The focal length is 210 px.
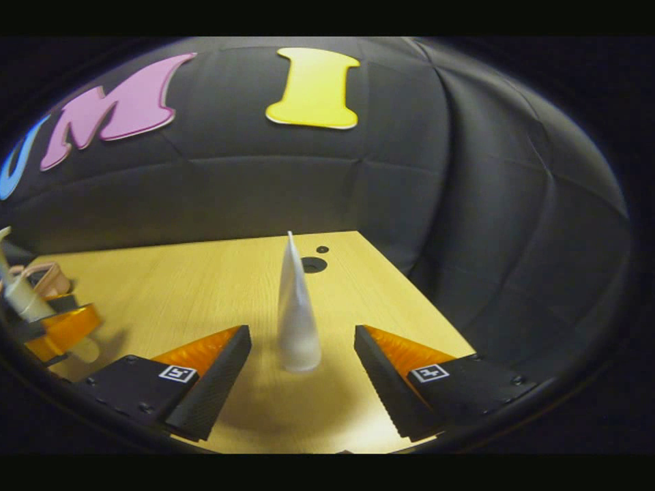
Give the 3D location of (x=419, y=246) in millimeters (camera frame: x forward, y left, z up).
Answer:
(559, -270, 2)

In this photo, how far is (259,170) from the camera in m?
0.31

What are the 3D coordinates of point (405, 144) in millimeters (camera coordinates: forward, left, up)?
(352, -169, 240)

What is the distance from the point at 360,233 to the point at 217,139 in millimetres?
374

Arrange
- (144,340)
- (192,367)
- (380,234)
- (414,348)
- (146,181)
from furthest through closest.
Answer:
(380,234) → (146,181) → (144,340) → (414,348) → (192,367)

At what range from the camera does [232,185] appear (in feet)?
1.04

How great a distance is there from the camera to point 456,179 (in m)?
0.42

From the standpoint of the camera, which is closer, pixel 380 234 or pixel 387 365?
pixel 387 365

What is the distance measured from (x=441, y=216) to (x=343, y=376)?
1.655ft

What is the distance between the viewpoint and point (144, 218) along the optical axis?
11.22 inches

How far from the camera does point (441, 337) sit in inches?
8.13

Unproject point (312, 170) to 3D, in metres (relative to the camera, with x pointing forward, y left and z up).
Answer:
(0.344, 0.024, 0.151)

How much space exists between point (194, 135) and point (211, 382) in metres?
0.36

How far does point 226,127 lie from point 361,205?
0.32 meters

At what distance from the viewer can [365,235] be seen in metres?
0.48

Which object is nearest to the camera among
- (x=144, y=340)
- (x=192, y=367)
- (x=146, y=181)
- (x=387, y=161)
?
(x=192, y=367)

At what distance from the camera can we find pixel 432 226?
20.56 inches

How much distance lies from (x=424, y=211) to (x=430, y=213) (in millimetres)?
30

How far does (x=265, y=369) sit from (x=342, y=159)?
0.37 metres

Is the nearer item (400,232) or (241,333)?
(241,333)

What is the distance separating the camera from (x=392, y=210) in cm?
45.5

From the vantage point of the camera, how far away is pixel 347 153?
338 millimetres

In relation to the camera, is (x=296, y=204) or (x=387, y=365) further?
(x=296, y=204)
